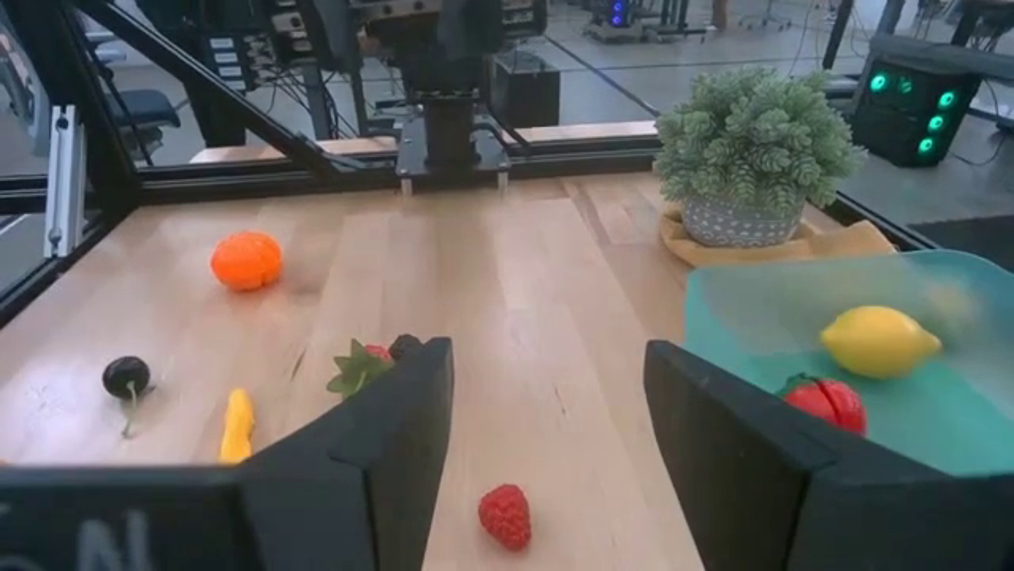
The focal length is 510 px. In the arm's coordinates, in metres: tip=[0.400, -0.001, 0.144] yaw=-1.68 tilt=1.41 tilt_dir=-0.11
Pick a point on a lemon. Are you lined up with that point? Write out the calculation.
Lemon: at (880, 340)
Spot straight below the gripper: below the image
Offset right in the image ≈ 0.203 m
Offset up in the image ≈ 0.153 m
Image right, in the arm's axes = (cos(yaw), sin(yaw)) = (cos(-1.68), sin(-1.68)) = (-0.109, -0.994)
Image up, in the arm's axes = (-sin(yaw), cos(yaw)) = (0.994, -0.109)
Move = offset right × image right + offset up × image up = 0.203 × (-0.109, -0.994) + 0.153 × (0.994, -0.109) = (0.130, -0.218) m
Goal = tip + move = (0.400, -0.001) + (0.130, -0.218) = (0.530, -0.219) m
Distance to move = √(0.130² + (-0.218)²) = 0.254 m
Lined up (within 0.02 m)? 0.254 ≥ 0.02, so no
